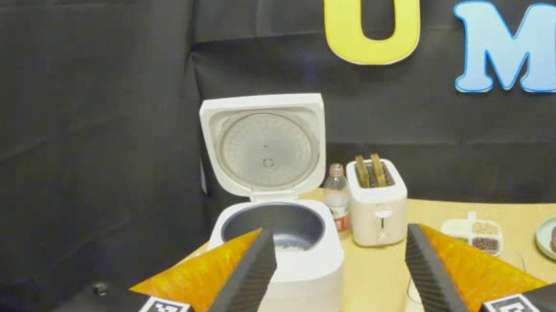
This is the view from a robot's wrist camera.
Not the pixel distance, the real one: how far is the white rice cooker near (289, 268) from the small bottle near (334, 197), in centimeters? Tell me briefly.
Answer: The distance is about 33.0 cm.
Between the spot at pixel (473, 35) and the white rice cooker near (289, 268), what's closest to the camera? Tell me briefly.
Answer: The white rice cooker near (289, 268) is nearer the lens.
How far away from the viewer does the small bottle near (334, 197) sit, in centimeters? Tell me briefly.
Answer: It's roughly 75.4 cm from the lens.
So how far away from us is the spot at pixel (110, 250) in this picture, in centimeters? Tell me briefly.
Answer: About 91.0 cm from the camera.
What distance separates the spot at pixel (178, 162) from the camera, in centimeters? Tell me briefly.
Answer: Estimated at 116.7 cm.
